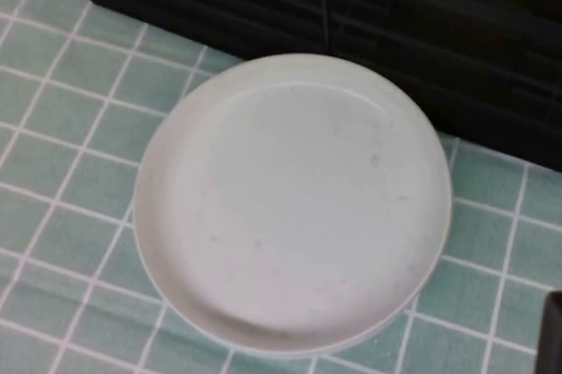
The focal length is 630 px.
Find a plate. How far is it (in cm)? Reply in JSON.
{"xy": [295, 194], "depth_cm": 40.3}
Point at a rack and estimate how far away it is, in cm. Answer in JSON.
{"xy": [547, 35], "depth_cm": 32.6}
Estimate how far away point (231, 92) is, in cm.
41.7
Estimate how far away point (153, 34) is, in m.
0.47
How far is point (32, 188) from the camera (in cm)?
42.9
